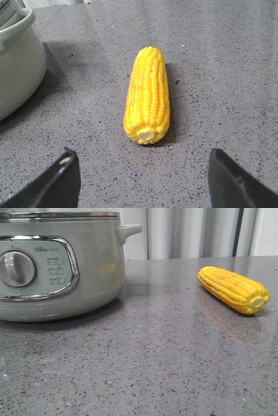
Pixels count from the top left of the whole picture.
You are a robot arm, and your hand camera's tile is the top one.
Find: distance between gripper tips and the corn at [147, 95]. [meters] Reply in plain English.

0.188 m in a straight line.

